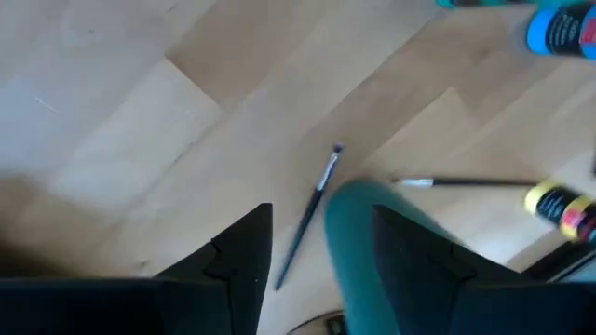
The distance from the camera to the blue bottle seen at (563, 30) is 0.178 meters.
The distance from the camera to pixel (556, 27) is 0.182 meters.
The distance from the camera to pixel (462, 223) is 0.270 meters.
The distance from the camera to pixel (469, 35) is 0.196 meters.
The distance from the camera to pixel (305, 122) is 0.201 meters.
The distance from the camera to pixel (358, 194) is 0.210 meters.
